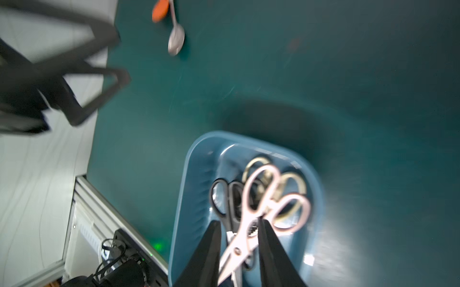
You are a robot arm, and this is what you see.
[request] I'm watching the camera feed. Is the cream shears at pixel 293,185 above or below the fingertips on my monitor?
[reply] above
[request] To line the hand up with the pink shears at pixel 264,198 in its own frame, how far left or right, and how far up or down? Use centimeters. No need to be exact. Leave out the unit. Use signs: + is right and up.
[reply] (4, -6)
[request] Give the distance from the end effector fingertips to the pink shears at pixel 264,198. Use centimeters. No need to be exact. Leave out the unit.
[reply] 12
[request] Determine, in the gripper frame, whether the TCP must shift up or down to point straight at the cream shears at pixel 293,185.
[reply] down
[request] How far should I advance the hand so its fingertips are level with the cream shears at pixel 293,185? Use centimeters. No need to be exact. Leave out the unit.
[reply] 10
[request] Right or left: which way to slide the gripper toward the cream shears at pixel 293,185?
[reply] right
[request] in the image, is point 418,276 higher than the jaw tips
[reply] no
